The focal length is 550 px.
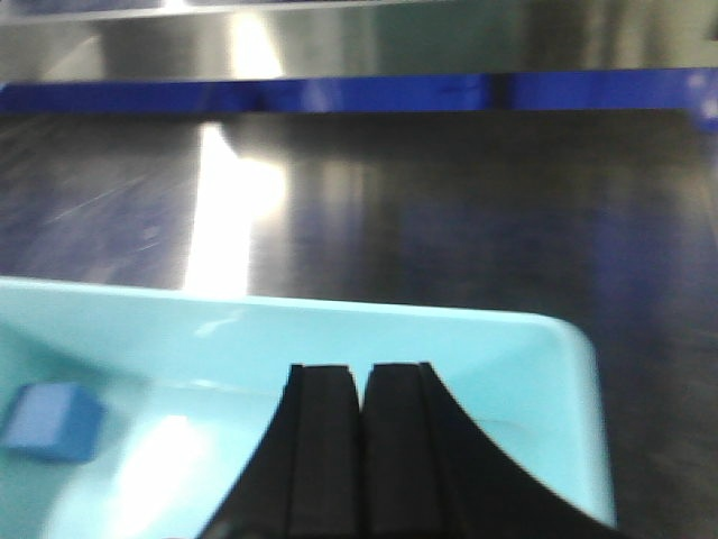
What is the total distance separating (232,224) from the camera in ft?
1.397

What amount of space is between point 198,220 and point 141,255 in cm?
4.9

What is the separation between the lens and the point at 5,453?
1.018 feet

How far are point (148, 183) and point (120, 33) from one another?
12.0 centimetres

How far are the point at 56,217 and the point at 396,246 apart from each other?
0.948ft

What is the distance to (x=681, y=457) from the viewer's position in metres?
0.272

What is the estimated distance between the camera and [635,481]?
0.269 meters

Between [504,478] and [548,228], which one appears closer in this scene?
[504,478]

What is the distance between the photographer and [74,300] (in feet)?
0.891

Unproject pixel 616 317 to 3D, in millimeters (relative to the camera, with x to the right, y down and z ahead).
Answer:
(150, 38, 323)

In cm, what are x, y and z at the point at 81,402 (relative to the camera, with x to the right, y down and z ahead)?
(-15.1, 8.2, 30.4)

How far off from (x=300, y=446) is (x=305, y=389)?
1.8cm

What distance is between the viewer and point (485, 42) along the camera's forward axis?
36.6 centimetres

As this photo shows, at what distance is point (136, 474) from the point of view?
0.999 feet

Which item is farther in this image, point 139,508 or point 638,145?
point 638,145

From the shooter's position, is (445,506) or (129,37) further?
(129,37)

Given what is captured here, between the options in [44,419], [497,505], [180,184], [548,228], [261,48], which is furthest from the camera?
[180,184]

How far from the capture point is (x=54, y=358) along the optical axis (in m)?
0.334

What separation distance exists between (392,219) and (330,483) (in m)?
0.329

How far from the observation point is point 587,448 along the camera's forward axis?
20.2 cm

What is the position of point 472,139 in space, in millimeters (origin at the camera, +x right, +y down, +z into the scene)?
(91, -88, 437)

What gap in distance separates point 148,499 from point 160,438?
32 millimetres

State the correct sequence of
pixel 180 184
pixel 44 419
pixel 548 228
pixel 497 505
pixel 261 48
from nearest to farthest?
pixel 497 505 < pixel 44 419 < pixel 548 228 < pixel 261 48 < pixel 180 184
